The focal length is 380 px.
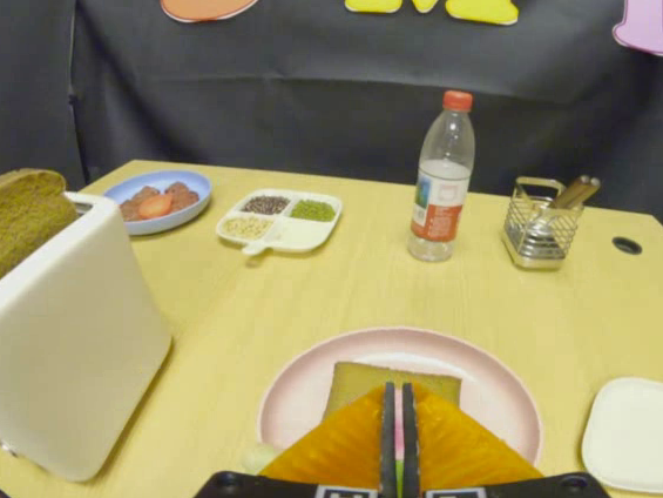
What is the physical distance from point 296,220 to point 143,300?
0.856 feet

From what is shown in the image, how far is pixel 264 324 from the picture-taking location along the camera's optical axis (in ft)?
1.17

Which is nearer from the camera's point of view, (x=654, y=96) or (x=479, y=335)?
(x=479, y=335)

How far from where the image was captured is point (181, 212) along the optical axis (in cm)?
49.5

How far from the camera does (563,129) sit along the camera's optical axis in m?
0.64

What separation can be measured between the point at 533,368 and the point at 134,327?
341 mm

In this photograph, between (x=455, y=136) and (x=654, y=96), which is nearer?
(x=455, y=136)

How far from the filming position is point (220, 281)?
1.357 ft

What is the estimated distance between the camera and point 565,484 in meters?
0.06

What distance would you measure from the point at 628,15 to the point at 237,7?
82.4 cm

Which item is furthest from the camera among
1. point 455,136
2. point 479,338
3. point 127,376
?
point 455,136

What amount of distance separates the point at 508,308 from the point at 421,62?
0.56 m

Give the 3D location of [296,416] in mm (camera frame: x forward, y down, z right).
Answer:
(258, 143, -33)

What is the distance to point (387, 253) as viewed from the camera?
46.6 centimetres

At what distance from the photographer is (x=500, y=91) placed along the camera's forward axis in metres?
0.63

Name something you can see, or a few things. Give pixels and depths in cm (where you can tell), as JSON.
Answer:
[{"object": "round pink plate", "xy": [499, 378], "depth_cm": 26.6}, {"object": "pale wooden tabletop", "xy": [312, 296], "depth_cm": 39.6}, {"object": "white toaster", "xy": [47, 367]}]

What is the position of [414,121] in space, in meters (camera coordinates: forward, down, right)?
(0.698, -0.290, 0.158)

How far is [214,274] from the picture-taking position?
1.396 feet
